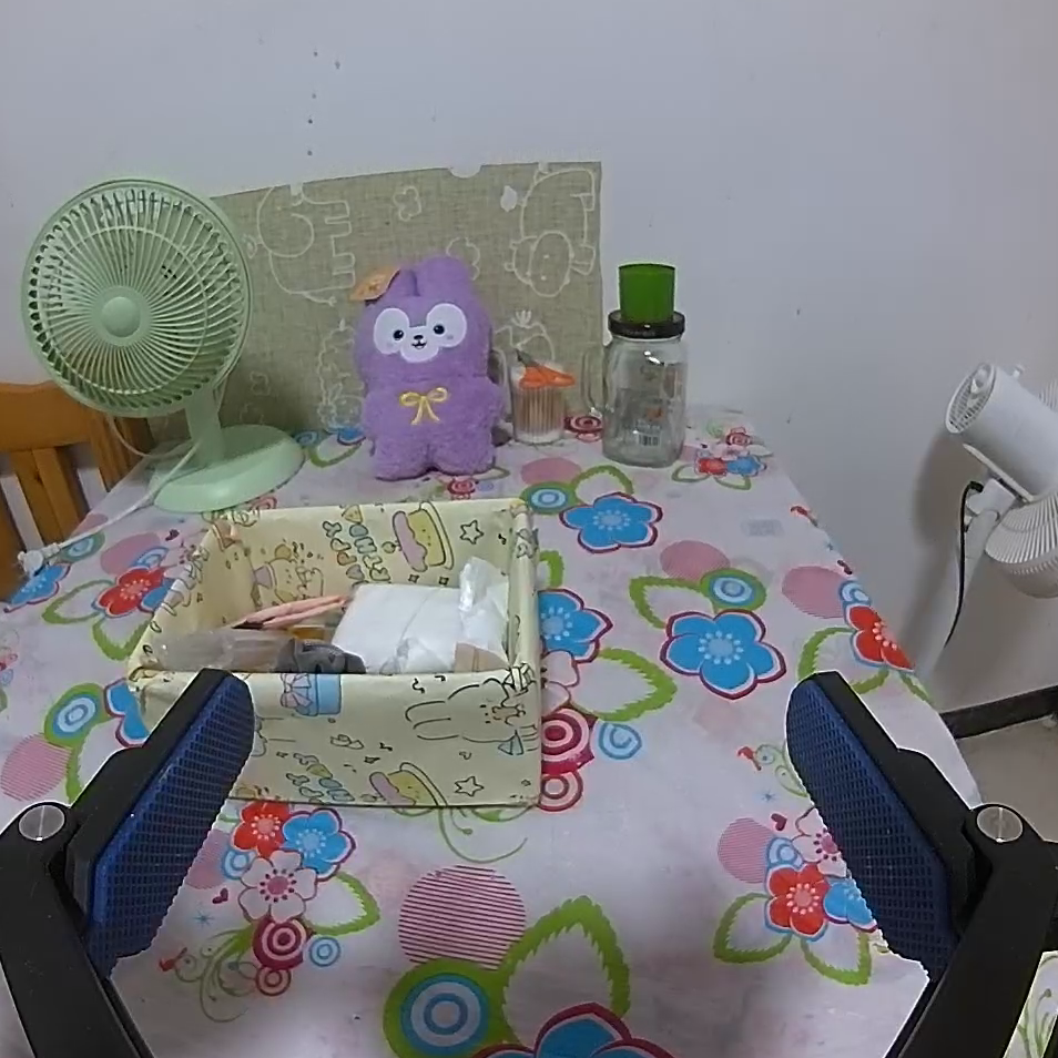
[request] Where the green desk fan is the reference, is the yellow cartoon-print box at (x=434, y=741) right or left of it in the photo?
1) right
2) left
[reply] 1) right
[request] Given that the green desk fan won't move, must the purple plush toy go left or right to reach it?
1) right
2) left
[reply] 2) left
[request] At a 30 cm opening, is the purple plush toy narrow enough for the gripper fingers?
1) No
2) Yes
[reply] 2) Yes
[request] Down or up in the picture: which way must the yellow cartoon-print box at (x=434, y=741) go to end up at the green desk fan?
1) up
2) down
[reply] 1) up
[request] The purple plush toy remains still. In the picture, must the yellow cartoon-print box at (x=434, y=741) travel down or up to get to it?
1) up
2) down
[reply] 1) up
